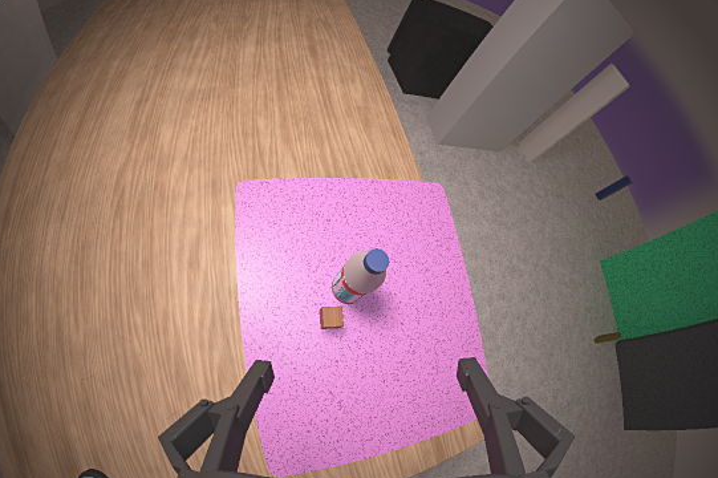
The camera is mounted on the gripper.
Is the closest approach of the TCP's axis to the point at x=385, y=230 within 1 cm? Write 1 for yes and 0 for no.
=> 0
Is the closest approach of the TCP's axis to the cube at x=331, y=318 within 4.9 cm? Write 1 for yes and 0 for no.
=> 0
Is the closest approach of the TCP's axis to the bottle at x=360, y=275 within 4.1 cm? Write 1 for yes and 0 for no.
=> 1
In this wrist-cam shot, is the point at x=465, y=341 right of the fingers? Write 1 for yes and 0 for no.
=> 1
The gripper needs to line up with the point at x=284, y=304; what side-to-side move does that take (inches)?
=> For the point at x=284, y=304: 5.4 in left.
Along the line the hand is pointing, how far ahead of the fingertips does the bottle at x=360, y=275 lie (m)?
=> 0.222 m forward.
